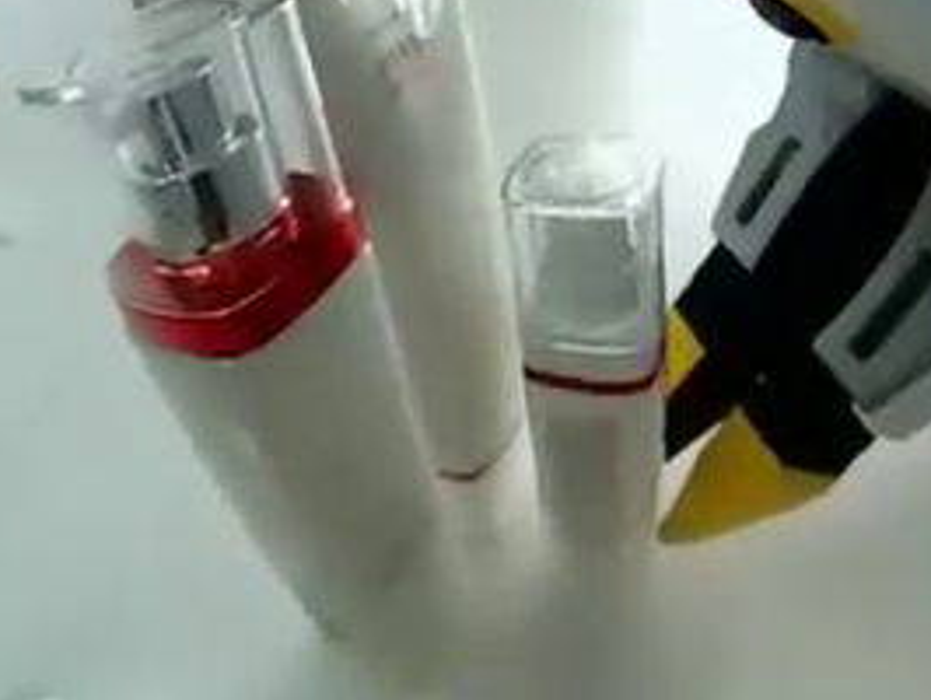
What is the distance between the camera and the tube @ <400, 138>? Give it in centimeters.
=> 13.0 cm
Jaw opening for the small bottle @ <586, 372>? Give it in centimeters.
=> 2.8 cm
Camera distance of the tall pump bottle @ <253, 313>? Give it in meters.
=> 0.108 m
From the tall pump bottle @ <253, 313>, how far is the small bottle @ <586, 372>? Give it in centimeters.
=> 6.6 cm
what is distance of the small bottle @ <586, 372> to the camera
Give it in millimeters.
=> 144 mm
